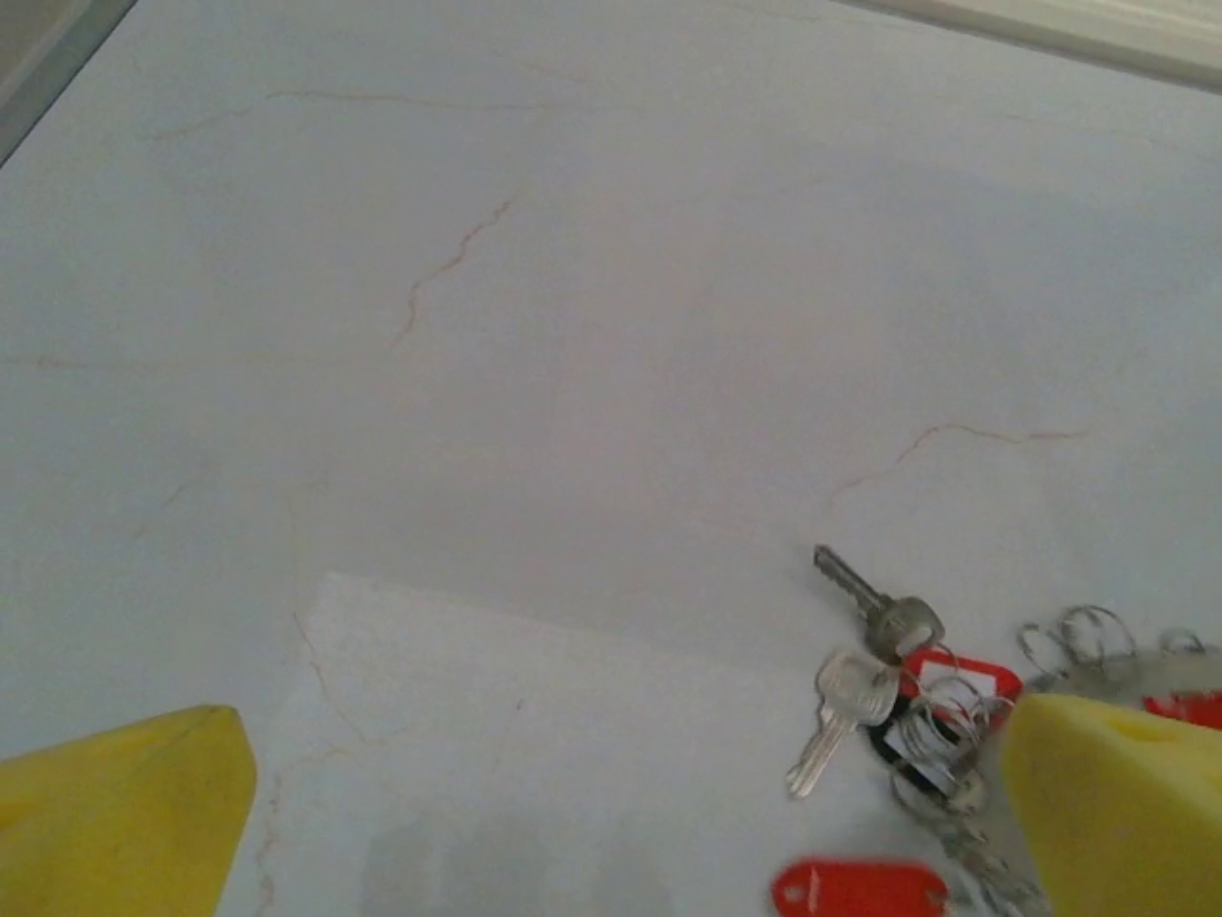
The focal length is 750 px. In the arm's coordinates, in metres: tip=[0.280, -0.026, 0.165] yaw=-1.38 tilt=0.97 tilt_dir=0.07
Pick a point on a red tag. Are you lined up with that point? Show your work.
Red tag: at (816, 887)
Going straight down, the gripper lands at: (539, 819)
Offset right in the image ≈ 0.083 m
Offset up in the image ≈ -0.019 m
Image right, in the arm's axes = (cos(yaw), sin(yaw)) = (cos(-1.38), sin(-1.38)) = (0.190, -0.982)
Image up, in the arm's axes = (-sin(yaw), cos(yaw)) = (0.982, 0.190)
Move = offset right × image right + offset up × image up = 0.083 × (0.190, -0.982) + (-0.019) × (0.982, 0.190) = (-0.003, -0.085) m
New position = tip + move = (0.280, -0.026) + (-0.003, -0.085) = (0.277, -0.111) m
Length of the move = √((-0.003)² + (-0.085)²) = 0.085 m
Lined up (within 0.02 m)? 0.085 ≥ 0.02, so no
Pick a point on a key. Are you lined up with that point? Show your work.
Key: at (860, 688)
Going straight down, the gripper lands at: (539, 819)
Offset right in the image ≈ 0.108 m
Offset up in the image ≈ 0.040 m
Image right, in the arm's axes = (cos(yaw), sin(yaw)) = (cos(-1.38), sin(-1.38)) = (0.190, -0.982)
Image up, in the arm's axes = (-sin(yaw), cos(yaw)) = (0.982, 0.190)
Move = offset right × image right + offset up × image up = 0.108 × (0.190, -0.982) + 0.040 × (0.982, 0.190) = (0.060, -0.098) m
New position = tip + move = (0.280, -0.026) + (0.060, -0.098) = (0.340, -0.124) m
Length of the move = √(0.060² + (-0.098)²) = 0.115 m
Lined up (within 0.02 m)? 0.115 ≥ 0.02, so no
